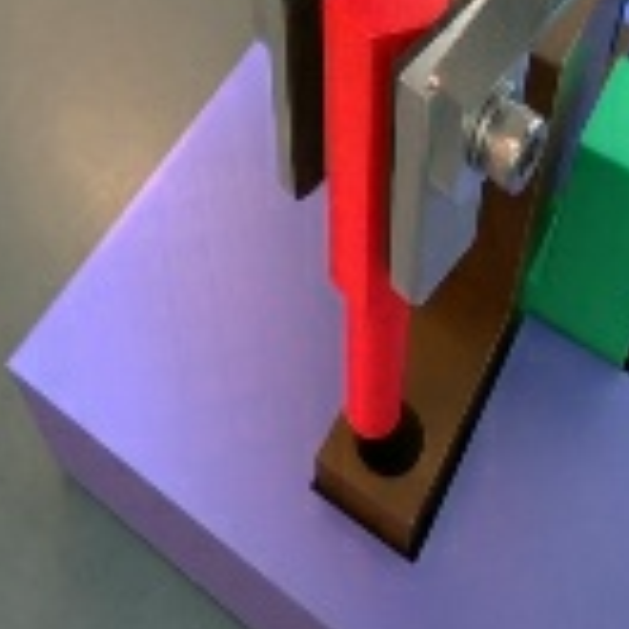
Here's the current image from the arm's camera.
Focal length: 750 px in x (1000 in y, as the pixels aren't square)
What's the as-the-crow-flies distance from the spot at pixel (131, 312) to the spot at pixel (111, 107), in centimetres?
About 14.8cm.
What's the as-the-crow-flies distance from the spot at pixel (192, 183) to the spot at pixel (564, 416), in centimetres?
About 13.7cm.
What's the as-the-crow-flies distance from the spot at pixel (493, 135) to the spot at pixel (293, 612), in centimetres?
About 12.4cm.
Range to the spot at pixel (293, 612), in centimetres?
About 20.1cm.
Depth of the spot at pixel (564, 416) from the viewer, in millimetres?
About 215mm.
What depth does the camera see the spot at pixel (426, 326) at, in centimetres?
About 21.9cm.
